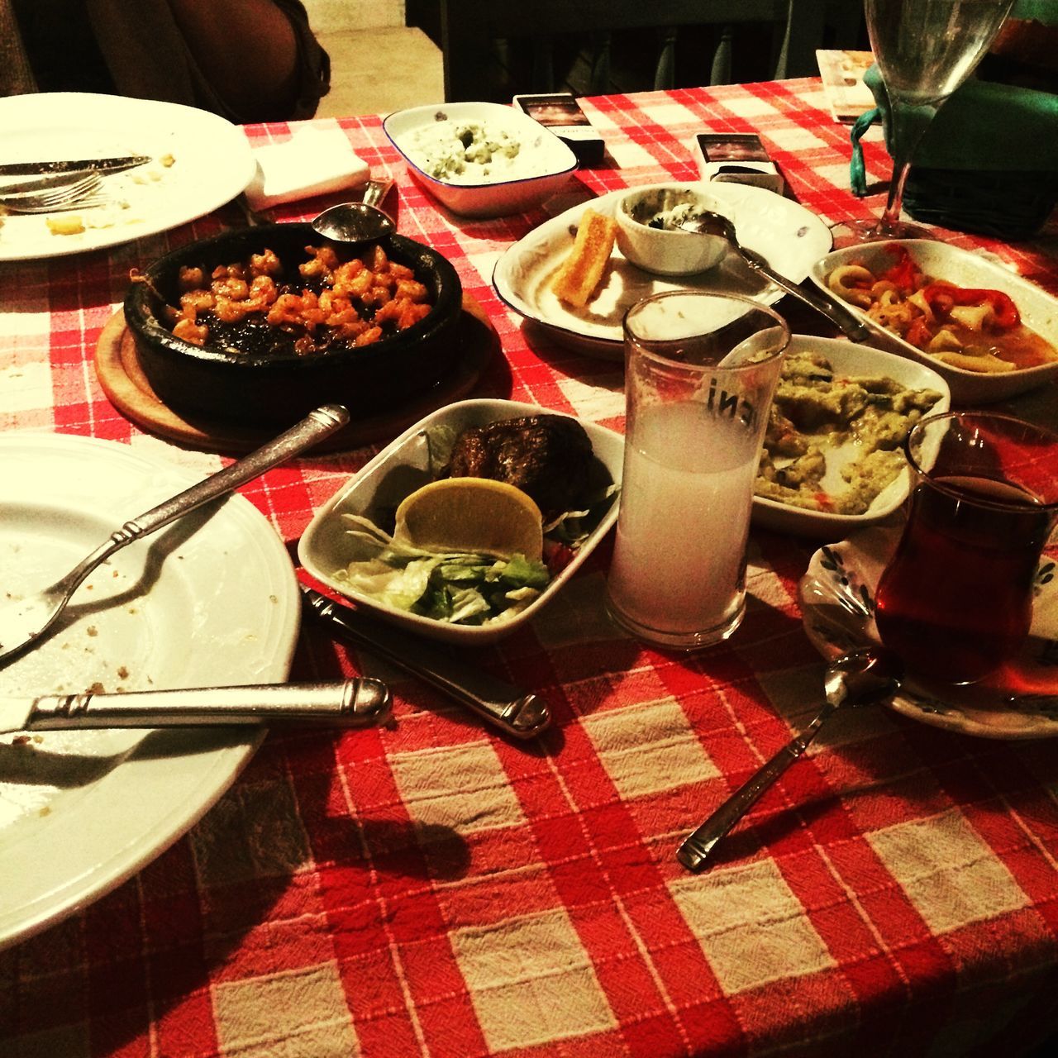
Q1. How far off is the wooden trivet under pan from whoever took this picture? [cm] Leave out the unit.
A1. 71.4

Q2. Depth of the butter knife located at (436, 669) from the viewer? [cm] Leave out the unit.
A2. 58.2

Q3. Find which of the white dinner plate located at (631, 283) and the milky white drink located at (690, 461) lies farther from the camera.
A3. white dinner plate

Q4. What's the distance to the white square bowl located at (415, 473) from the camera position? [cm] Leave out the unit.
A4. 64.9

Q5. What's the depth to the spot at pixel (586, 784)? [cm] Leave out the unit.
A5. 55.4

